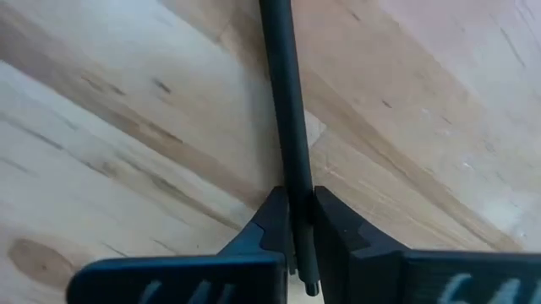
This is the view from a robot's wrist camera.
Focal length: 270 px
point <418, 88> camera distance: 4 in
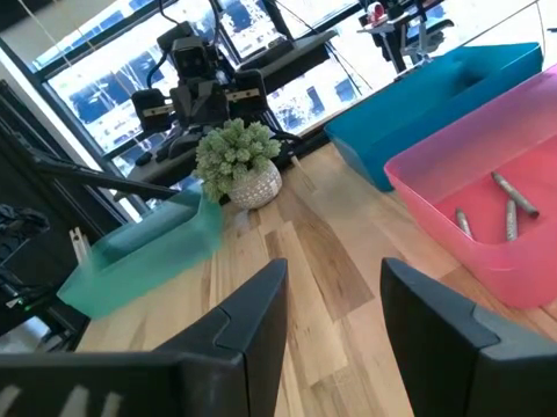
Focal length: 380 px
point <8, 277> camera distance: 31 in
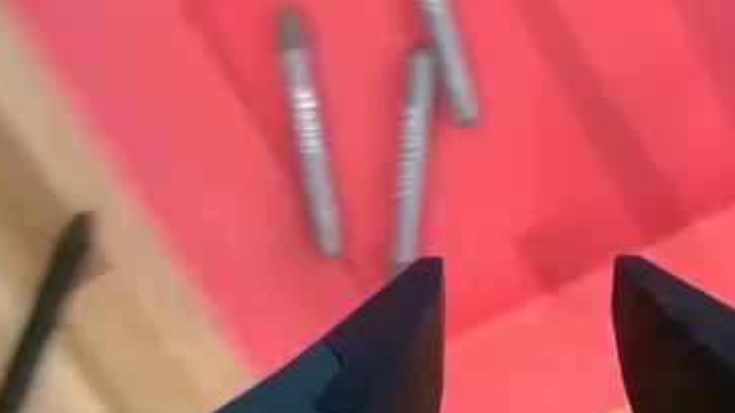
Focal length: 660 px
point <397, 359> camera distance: 3 in
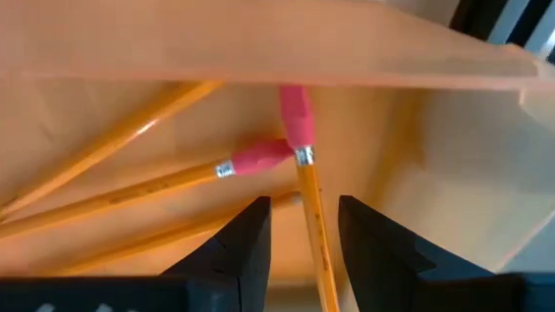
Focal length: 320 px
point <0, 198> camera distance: 6 in
